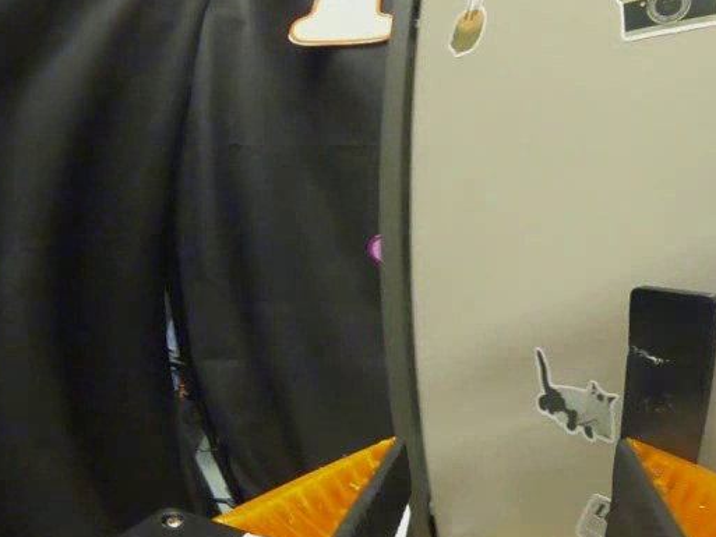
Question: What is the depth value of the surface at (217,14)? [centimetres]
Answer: 69.5 cm from the camera.

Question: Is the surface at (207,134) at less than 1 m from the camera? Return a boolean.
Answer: true

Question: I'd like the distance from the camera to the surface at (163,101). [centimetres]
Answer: Depth: 63.3 cm.

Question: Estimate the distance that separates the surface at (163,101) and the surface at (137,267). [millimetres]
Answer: Just about 288 mm.

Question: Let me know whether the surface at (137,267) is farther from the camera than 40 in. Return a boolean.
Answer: false

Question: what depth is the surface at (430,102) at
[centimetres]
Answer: That's 27.8 cm.

